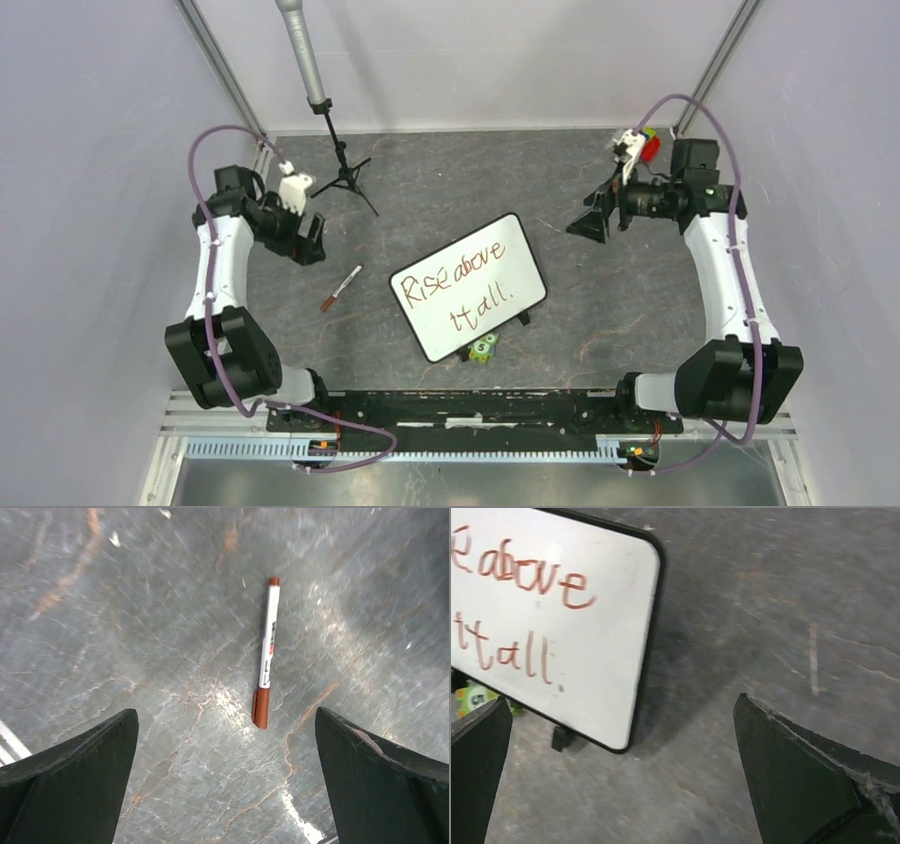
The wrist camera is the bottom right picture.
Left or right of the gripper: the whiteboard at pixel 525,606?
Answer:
left
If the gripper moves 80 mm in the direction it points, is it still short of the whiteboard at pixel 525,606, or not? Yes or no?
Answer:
yes
